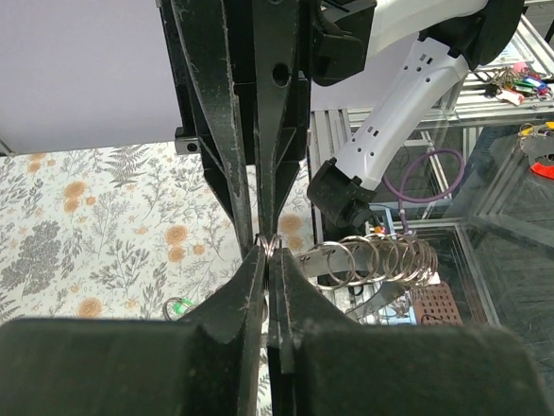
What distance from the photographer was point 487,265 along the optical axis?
1.852 feet

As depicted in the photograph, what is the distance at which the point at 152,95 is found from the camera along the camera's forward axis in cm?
76.9

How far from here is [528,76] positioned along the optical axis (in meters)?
0.812

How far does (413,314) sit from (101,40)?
714 millimetres

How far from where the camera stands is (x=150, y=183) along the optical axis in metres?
0.729

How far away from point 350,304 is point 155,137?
592mm

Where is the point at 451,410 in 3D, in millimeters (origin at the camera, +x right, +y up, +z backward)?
(14, -16, -29)

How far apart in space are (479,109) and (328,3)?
627 millimetres

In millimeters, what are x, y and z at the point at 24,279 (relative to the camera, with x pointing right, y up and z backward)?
(-437, -123, -624)

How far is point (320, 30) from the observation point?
10.07 inches

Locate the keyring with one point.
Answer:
(377, 260)

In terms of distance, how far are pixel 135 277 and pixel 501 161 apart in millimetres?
695

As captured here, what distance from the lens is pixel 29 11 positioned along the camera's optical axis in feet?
2.061

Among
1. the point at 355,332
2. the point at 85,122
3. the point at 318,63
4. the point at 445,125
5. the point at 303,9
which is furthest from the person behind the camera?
the point at 85,122

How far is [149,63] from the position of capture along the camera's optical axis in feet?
2.339

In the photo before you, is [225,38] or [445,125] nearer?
[225,38]

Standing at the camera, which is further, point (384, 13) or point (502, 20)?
point (502, 20)

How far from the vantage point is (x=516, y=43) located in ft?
2.966
